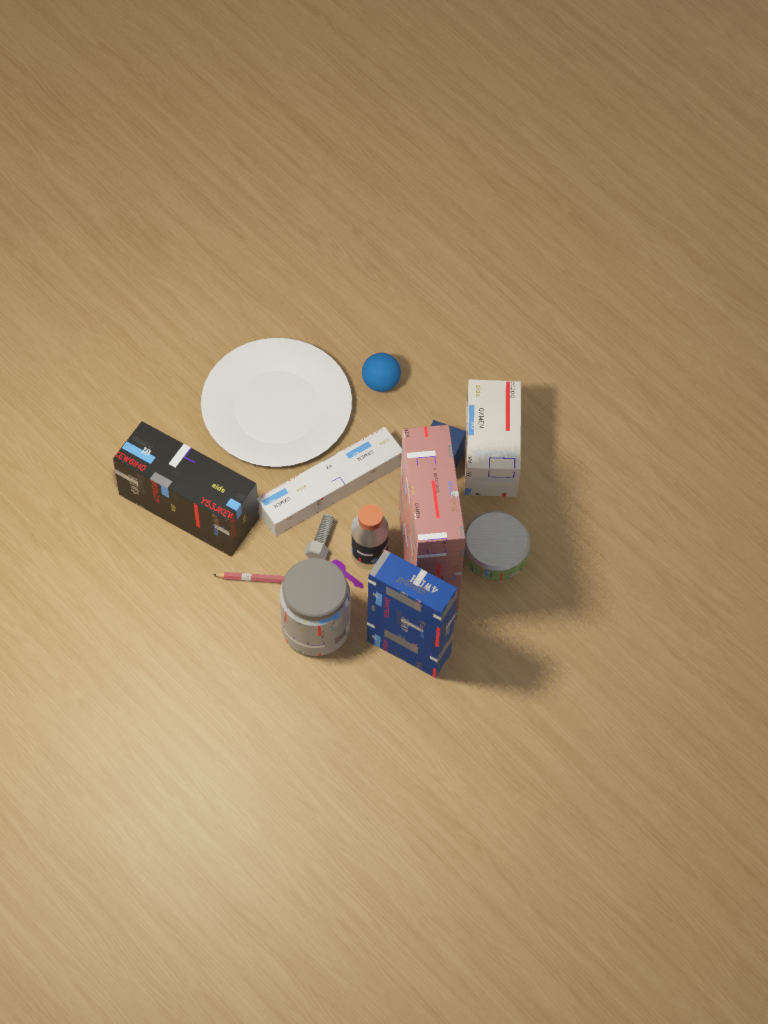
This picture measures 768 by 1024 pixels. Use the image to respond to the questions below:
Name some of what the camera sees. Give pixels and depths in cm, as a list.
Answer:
- can (496,545): 277.9 cm
- box (493,438): 281.1 cm

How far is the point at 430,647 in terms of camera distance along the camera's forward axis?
266.2 centimetres

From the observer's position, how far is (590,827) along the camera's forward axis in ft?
8.657

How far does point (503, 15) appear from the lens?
3.239 m

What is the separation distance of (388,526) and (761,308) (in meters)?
0.637

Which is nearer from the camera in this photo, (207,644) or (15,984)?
(15,984)

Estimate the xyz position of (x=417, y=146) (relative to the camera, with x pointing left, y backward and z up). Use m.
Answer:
(-0.047, -3.121, 0.515)

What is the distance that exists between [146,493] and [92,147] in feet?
1.950

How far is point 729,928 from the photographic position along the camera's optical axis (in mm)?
2582

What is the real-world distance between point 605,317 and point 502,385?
225mm

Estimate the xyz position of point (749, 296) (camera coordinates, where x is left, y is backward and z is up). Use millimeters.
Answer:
(-497, -3009, 293)

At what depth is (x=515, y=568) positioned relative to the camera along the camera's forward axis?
9.109 ft

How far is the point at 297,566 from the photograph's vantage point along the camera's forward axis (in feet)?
8.771

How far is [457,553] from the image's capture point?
2.608 m

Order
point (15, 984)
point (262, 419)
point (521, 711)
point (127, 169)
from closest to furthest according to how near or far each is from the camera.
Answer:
point (15, 984) < point (521, 711) < point (262, 419) < point (127, 169)

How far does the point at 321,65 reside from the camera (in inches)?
125.52

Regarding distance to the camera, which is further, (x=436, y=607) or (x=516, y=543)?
(x=516, y=543)

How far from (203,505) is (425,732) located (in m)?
0.390
